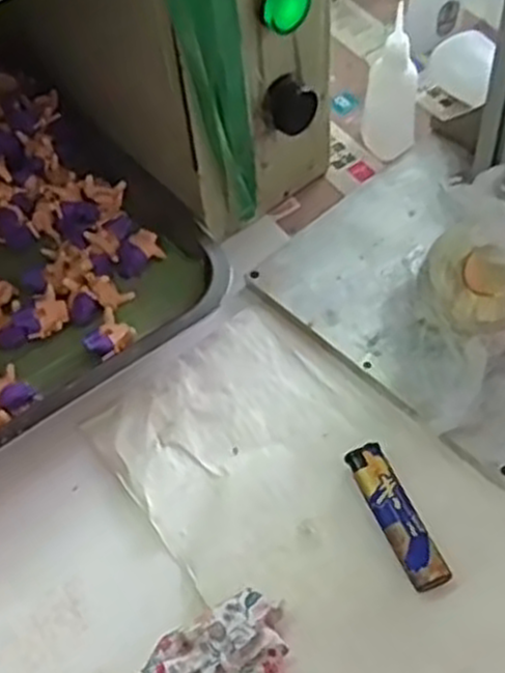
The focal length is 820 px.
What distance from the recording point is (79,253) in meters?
0.51

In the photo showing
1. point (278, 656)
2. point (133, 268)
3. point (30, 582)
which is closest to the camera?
point (278, 656)

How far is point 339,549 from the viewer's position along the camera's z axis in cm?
41.2

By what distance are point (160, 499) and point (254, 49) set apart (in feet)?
0.81

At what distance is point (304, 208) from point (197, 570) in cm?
26.3

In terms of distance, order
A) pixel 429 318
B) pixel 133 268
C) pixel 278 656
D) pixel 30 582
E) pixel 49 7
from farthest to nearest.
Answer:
pixel 49 7, pixel 133 268, pixel 429 318, pixel 30 582, pixel 278 656

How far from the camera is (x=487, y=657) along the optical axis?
37.8 centimetres

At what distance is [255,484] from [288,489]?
0.02 m

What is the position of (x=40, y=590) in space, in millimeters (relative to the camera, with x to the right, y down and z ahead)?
(-110, 132, 414)

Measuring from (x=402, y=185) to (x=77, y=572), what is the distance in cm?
31.7

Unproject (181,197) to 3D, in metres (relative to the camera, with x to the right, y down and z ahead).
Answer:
(-0.045, -0.087, 0.530)

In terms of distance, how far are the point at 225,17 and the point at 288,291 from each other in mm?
157

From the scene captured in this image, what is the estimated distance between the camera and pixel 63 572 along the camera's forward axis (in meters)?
0.42

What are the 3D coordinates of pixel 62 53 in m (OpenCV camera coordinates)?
(-0.137, -0.201, 0.607)

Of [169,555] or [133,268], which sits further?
[133,268]

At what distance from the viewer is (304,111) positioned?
0.49 m

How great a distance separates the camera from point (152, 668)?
37.2 cm

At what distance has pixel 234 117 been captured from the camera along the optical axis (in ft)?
1.56

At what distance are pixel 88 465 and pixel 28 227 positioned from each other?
0.562 ft

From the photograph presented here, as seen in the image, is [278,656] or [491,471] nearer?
[278,656]

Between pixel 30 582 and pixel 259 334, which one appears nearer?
pixel 30 582

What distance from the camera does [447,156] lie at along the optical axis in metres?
0.56

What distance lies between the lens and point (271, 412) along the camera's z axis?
46.6cm
